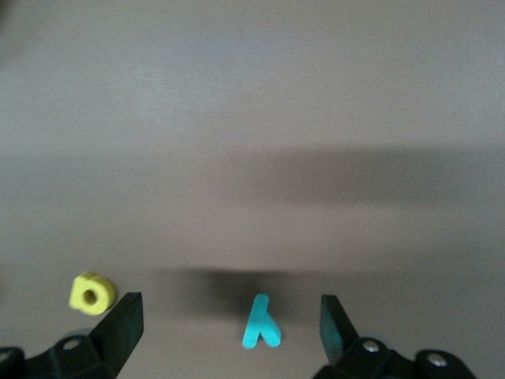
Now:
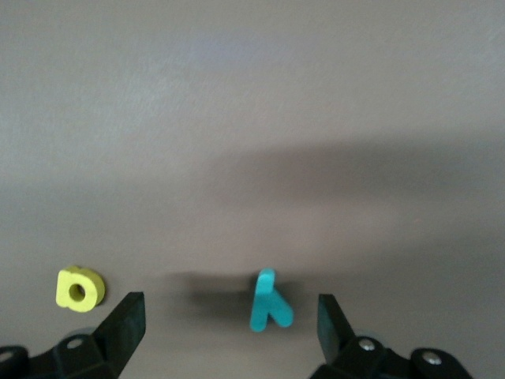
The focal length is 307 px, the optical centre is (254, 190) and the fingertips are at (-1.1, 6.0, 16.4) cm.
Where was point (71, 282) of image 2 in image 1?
[85, 287]
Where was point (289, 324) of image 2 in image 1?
[277, 345]
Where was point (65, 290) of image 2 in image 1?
[79, 295]
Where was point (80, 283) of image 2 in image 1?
[93, 289]
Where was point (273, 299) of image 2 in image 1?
[264, 320]
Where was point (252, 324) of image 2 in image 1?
[245, 341]
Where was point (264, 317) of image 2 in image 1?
[256, 336]
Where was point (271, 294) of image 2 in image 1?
[264, 316]
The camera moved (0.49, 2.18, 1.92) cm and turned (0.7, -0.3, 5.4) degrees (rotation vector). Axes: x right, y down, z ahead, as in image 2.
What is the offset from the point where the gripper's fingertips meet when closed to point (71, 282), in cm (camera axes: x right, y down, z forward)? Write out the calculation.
Match in image 1: (85, 287)
Lens distortion: small
With the camera's turn undone = (85, 287) rotated by (-0.7, 0.3, -5.4) degrees = (96, 306)
Parallax in x = 96 - 71 = 25 px
Pixels from centre = 96 - 254 = -158 px
Depth = (focal length * move right - pixels from centre * move ahead) / parallax = (307 * 0.49 - (-158) * 1.92) / 25 = (150.43 - (-303.36)) / 25 = 453.79 / 25 = 18.2 cm
Right of the camera ~ -11.1 cm
Down from the camera ~ 5.5 cm
Offset = (right, down, depth) - fingertips = (-11.1, 5.5, 18.2) - (-1.1, 6.0, 16.4) = (-10.0, -0.5, 1.8) cm
Would the fingertips close on that exact spot? no
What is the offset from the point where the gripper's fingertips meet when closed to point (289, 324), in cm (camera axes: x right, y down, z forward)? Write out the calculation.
Match in image 1: (277, 345)
Lens distortion: small
With the camera's turn undone = (277, 345) rotated by (-0.7, 0.3, -5.4) degrees = (294, 347)
Parallax in y = 347 - 324 = 23 px
Pixels from centre = 347 - 190 = 157 px
Depth = (focal length * move down - pixels from centre * move ahead) / parallax = (307 * 2.18 - 157 * 1.92) / 23 = (669.26 - 301.44) / 23 = 367.82 / 23 = 16.0 cm
Right of the camera = (x - centre x) * depth / focal length = (289 - 254) * 16.0 / 307 = 1.8 cm
Down from the camera = (y - centre y) * depth / focal length = (324 - 190) * 16.0 / 307 = 7.0 cm
Offset = (right, down, depth) - fingertips = (1.8, 7.0, 16.0) - (-1.1, 6.0, 16.4) = (2.9, 1.0, -0.4) cm
Would the fingertips close on that exact spot? maybe
